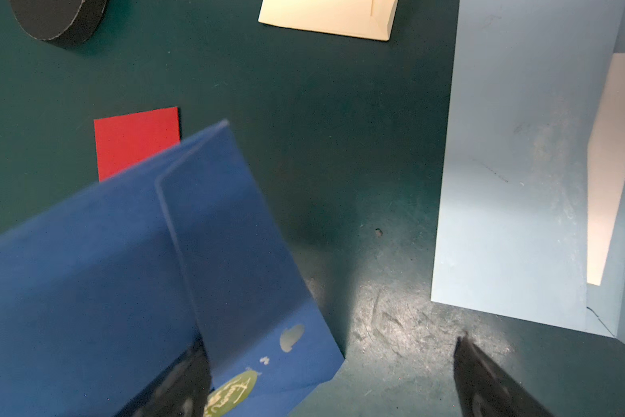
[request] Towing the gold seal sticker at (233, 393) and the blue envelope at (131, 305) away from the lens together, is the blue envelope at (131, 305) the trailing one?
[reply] yes
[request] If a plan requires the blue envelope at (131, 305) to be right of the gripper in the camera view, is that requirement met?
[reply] no
